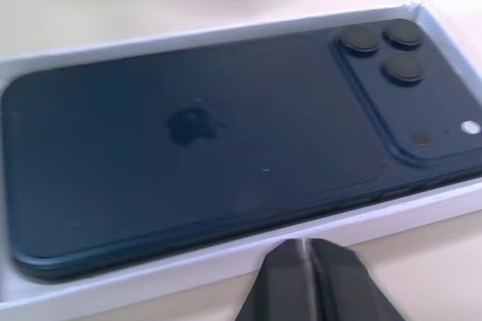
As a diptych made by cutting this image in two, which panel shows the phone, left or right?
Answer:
right
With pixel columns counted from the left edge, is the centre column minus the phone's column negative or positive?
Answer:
negative
